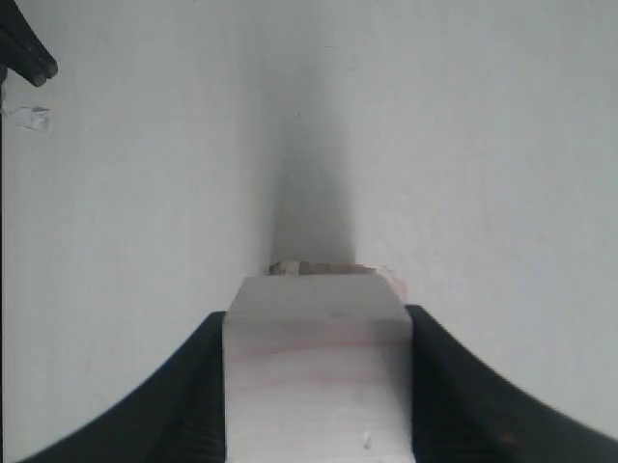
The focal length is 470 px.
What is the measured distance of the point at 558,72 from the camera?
518 millimetres

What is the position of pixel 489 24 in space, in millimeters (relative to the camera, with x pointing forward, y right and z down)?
(512, 193, -201)

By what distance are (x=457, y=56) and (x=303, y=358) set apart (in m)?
0.460

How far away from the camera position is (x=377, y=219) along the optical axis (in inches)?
17.44

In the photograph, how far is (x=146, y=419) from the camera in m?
0.073

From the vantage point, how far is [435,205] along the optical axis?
0.458 m

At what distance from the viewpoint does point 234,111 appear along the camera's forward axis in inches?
17.35

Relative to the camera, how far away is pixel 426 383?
0.306 feet

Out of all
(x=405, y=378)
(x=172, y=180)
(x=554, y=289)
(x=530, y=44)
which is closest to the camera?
(x=405, y=378)

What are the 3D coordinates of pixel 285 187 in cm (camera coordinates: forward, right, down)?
(43.5, -2.0, -2.3)

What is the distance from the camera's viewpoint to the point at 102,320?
389mm

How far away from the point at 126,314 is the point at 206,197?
118 millimetres

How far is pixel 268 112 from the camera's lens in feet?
1.467

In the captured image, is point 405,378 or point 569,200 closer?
point 405,378

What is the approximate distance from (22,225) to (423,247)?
346 mm

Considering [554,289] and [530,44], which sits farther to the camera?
[530,44]

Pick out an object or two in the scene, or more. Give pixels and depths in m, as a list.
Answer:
- smallest pale wooden cube [318,377]: 0.113 m

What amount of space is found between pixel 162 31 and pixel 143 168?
0.429 ft
